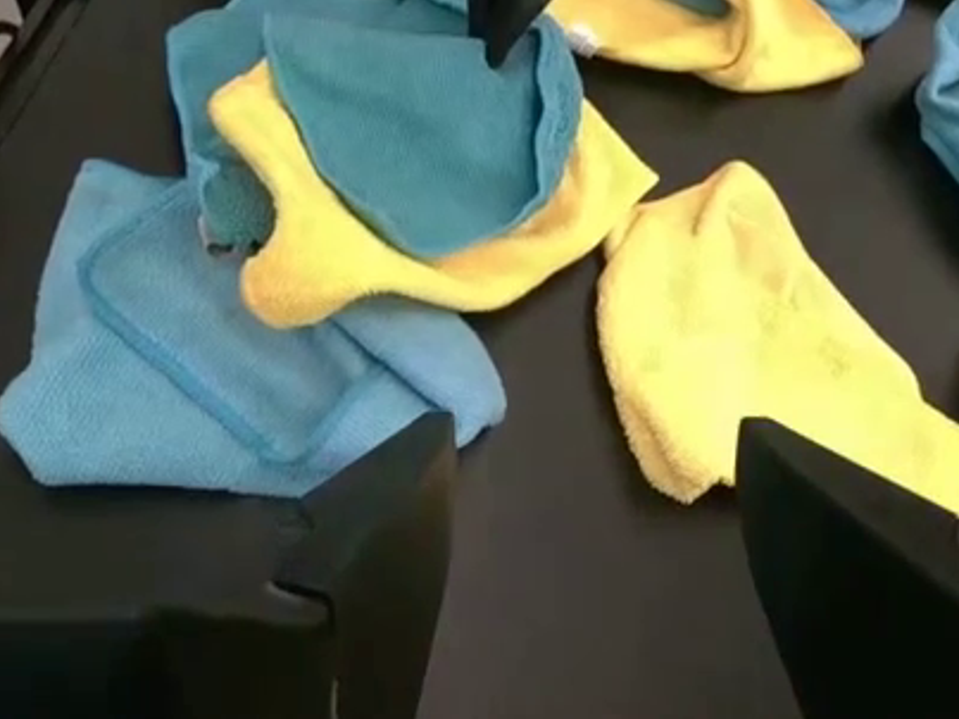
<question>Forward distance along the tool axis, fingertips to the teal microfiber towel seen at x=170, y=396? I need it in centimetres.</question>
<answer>14.8</answer>
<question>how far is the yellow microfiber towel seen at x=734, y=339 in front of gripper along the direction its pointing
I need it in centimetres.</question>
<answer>25.8</answer>
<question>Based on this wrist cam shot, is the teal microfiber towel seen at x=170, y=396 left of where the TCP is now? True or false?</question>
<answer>true</answer>
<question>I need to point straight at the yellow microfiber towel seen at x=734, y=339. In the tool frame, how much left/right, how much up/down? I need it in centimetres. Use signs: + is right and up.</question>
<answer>+8.9, -9.3</answer>
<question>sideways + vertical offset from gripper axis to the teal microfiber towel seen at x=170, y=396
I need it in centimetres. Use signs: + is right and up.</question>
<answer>-14.0, -7.0</answer>
